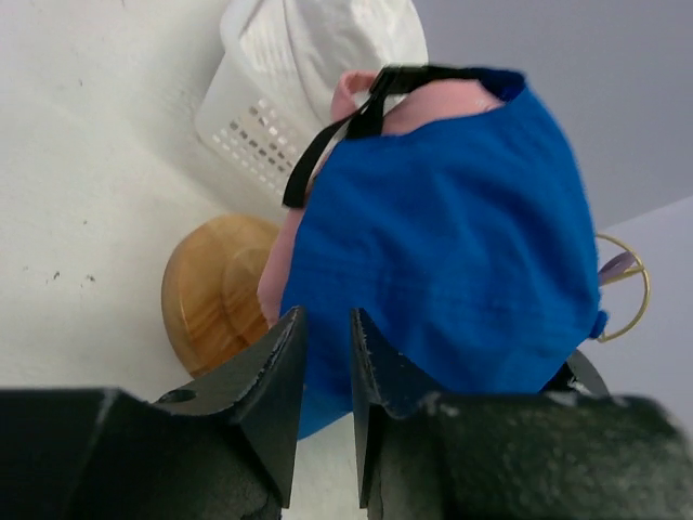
Operator: Distance of point (680, 213) relative to point (437, 48)? In inches, please.
Robot: ~25.9 inches
Operator: Estimate the camera's range to point (315, 261). In inches, please.
Robot: ~6.6 inches
Operator: Distance from camera: which is greater, point (277, 64) or point (437, 48)?
Robot: Point (437, 48)
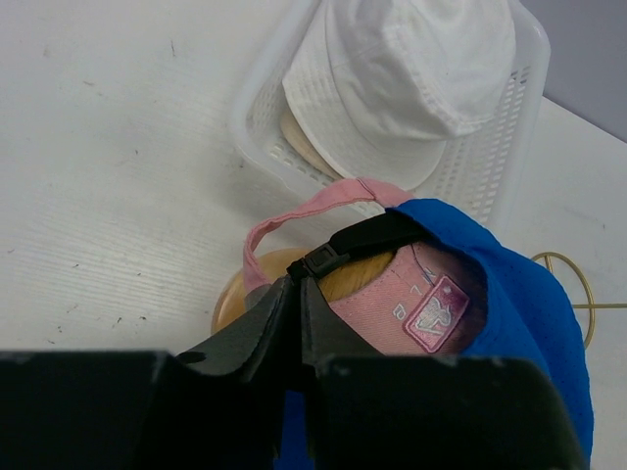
Operator: Distance of point (451, 85) relative to point (34, 219)? In inches, please.
Robot: ~13.9 inches
Operator: Estimate the camera's range to point (85, 331). In inches, please.
Robot: ~12.1 inches
Operator: Distance from camera: which is greater, point (148, 15) or point (34, 219)?
Robot: Point (148, 15)
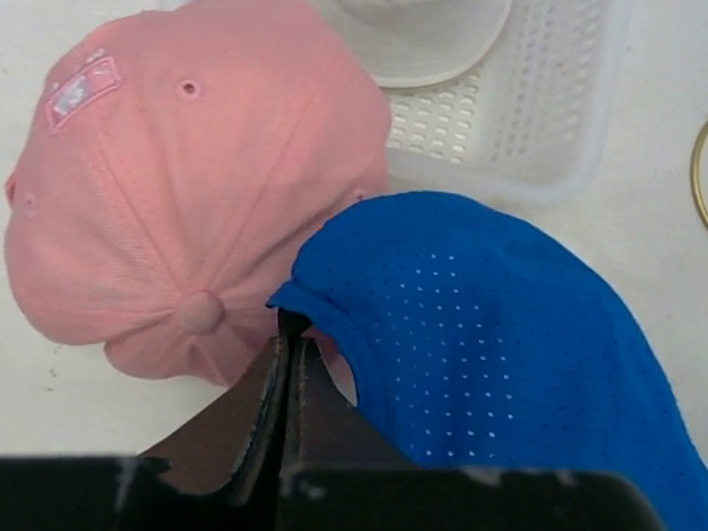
Operator: Distance of point (454, 30) relative to point (363, 110)? In inches, please.
Robot: ~8.8 inches
Operator: Estimate the camera's range to point (631, 263). In inches, please.
Robot: ~19.3 inches
Operator: Distance from camera: which is greater, point (454, 30) or point (275, 225)?
Robot: Point (454, 30)
